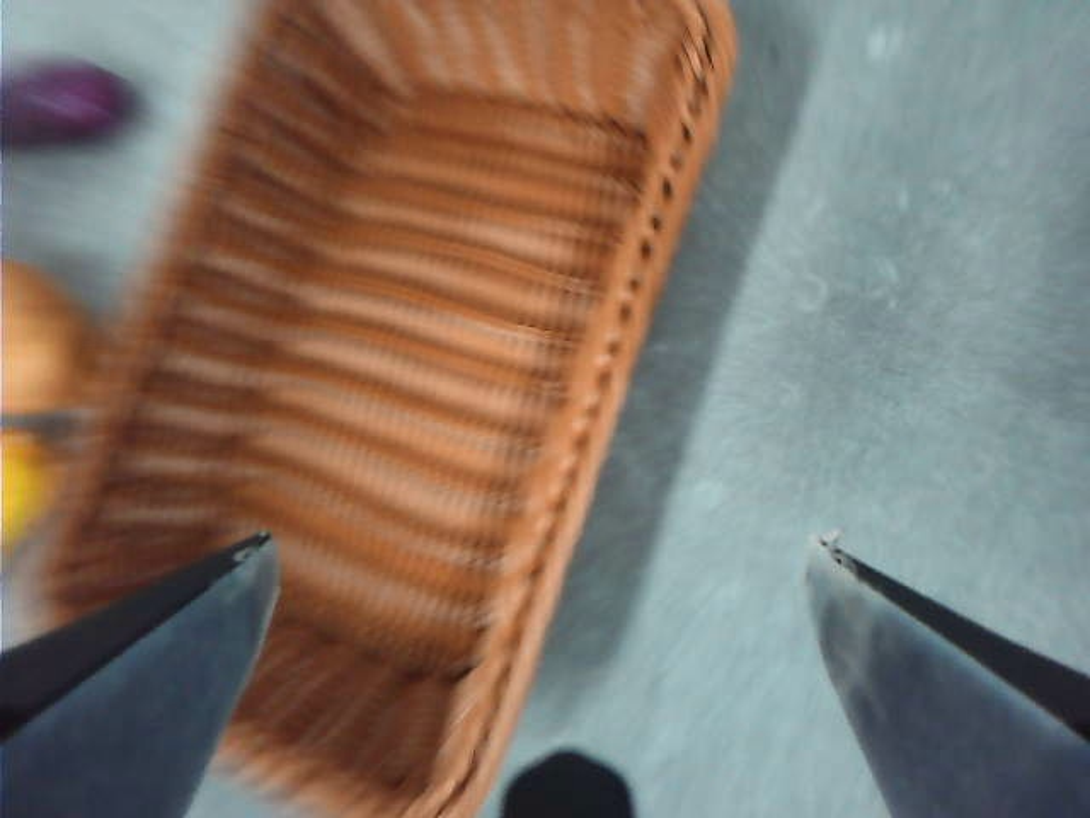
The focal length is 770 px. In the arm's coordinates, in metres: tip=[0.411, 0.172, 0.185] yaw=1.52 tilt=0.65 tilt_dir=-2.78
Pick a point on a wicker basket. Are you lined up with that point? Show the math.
Wicker basket: pixel (384, 336)
Going straight down, the gripper lands at: (677, 566)
Offset right in the image ≈ -0.119 m
Offset up in the image ≈ 0.092 m
Image right, in the arm's axes = (cos(yaw), sin(yaw)) = (cos(1.52), sin(1.52)) = (0.051, 0.999)
Image up, in the arm's axes = (-sin(yaw), cos(yaw)) = (-0.999, 0.051)
Move = offset right × image right + offset up × image up = -0.119 × (0.051, 0.999) + 0.092 × (-0.999, 0.051) = (-0.098, -0.114) m
Target = tip + move = (0.411, 0.172) + (-0.098, -0.114) = (0.313, 0.058) m
Distance to move = √((-0.098)² + (-0.114)²) = 0.150 m
Lined up (within 0.02 m)? 0.150 ≥ 0.02, so no
